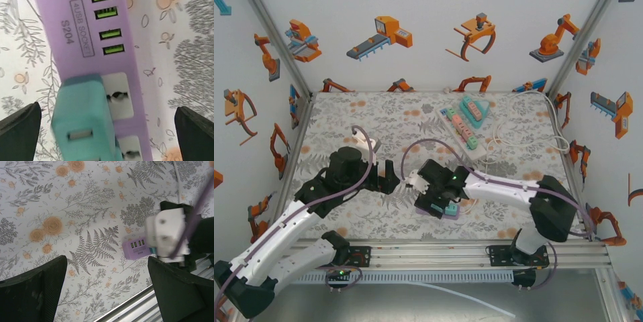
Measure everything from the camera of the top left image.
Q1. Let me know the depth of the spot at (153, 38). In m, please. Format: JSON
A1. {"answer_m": 0.180}

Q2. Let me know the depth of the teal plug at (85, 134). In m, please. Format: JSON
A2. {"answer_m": 0.123}

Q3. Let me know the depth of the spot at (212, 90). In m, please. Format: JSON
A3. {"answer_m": 0.198}

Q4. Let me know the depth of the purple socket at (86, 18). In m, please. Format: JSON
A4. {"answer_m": 0.144}

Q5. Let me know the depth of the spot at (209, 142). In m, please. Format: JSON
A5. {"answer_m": 0.096}

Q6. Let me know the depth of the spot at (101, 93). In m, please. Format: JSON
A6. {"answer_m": 0.142}

